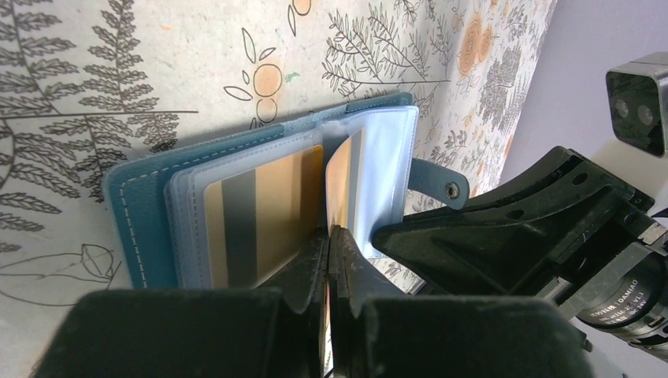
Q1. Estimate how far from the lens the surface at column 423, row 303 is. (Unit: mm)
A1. 32mm.

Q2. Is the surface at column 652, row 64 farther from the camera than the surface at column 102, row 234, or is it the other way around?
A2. The surface at column 652, row 64.

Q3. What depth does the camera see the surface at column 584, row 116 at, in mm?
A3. 545mm.

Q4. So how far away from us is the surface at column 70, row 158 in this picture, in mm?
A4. 75mm.

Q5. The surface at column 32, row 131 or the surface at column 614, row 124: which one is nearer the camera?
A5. The surface at column 32, row 131.

